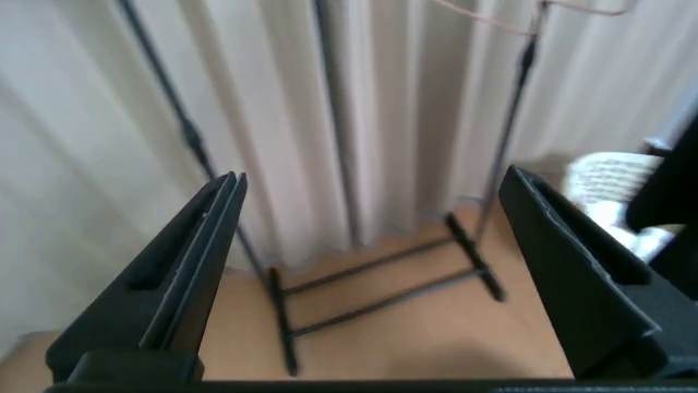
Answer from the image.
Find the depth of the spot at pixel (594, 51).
43.8in

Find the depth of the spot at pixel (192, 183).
40.7in

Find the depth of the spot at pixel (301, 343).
48.4in

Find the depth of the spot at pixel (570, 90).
46.1in

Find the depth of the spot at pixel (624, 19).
41.4in

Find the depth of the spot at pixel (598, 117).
54.2in

